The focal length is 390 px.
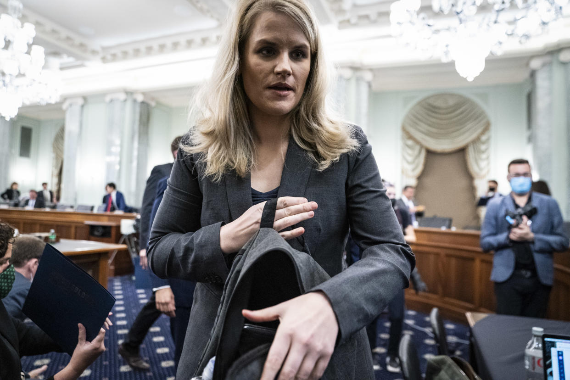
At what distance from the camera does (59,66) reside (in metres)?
10.9

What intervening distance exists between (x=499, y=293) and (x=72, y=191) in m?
11.4

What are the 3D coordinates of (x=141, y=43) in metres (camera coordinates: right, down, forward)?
(-3.46, -3.53, 9.33)

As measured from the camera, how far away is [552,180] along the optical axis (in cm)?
680

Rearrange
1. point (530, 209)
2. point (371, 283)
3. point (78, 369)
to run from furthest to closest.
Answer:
point (530, 209) → point (78, 369) → point (371, 283)

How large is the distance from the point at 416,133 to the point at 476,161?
161cm

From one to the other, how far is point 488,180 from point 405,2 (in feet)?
20.8

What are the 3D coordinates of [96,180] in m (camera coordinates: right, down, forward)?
(-5.38, -0.27, 11.01)

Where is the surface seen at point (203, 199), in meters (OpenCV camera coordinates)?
(-0.18, 0.02, 0.85)

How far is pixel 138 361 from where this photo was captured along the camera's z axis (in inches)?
119

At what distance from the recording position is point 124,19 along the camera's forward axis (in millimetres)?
8352

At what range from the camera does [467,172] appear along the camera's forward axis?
1016 cm

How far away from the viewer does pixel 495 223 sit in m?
3.10

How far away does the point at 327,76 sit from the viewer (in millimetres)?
913

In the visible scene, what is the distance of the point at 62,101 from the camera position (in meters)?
12.3

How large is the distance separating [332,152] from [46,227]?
8616 mm

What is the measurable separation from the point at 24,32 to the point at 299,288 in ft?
24.3

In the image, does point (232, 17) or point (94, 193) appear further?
point (94, 193)

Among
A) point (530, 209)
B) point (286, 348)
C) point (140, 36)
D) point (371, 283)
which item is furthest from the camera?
point (140, 36)

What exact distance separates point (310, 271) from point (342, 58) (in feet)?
26.6

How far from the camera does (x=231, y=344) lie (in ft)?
1.73

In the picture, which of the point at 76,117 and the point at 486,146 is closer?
the point at 486,146

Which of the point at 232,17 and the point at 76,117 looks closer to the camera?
the point at 232,17
